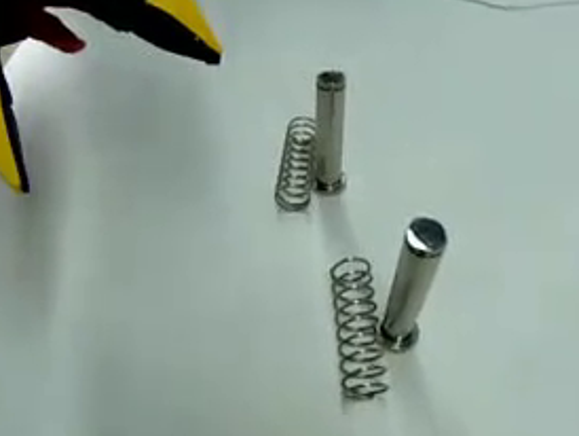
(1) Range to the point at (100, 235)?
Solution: approx. 0.195 meters
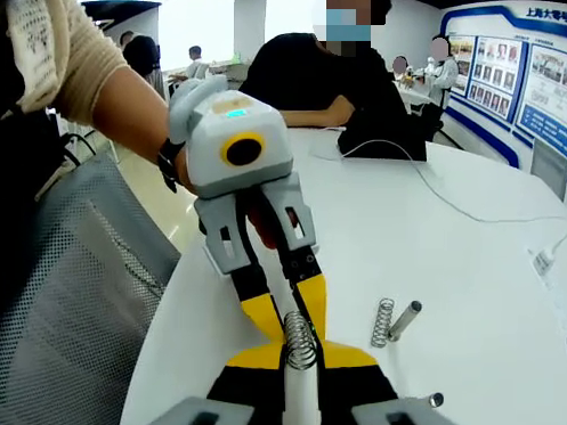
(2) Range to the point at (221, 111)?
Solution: approx. 0.138 meters
